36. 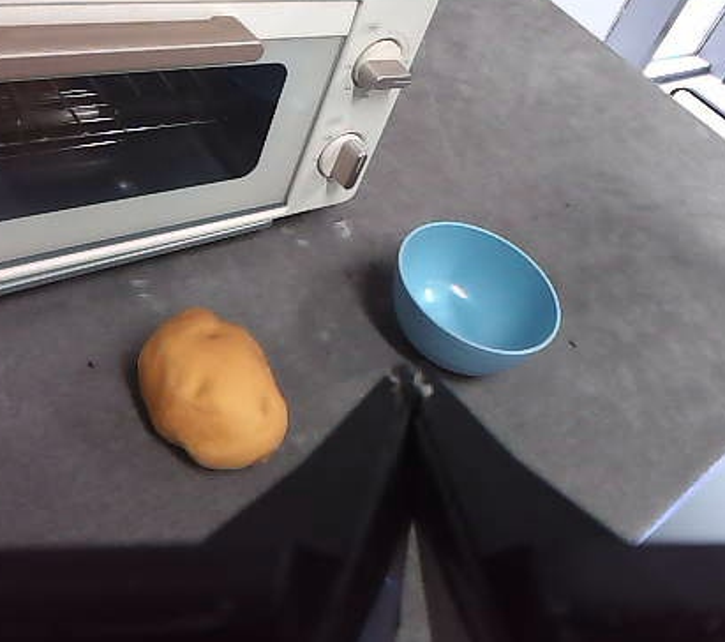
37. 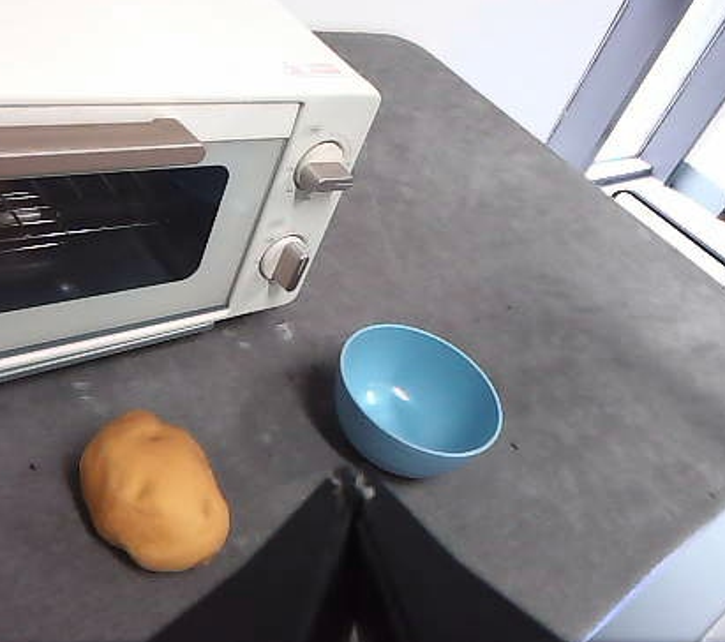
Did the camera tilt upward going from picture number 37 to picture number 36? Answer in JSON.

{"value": "no"}

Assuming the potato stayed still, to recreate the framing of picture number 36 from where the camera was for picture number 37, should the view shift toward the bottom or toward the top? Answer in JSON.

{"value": "toward the bottom"}

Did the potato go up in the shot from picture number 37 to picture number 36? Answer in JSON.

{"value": "yes"}

